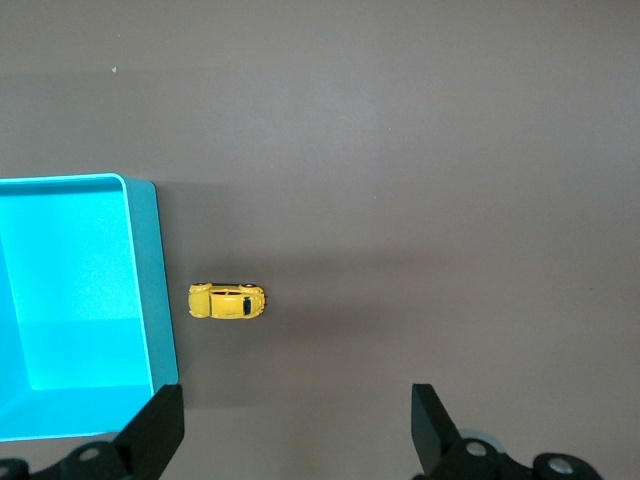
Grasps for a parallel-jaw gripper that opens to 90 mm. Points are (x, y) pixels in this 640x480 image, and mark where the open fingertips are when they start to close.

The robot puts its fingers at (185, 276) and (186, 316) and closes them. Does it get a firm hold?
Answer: No

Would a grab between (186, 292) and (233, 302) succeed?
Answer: No

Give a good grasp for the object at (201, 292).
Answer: [[226, 322], [245, 273]]

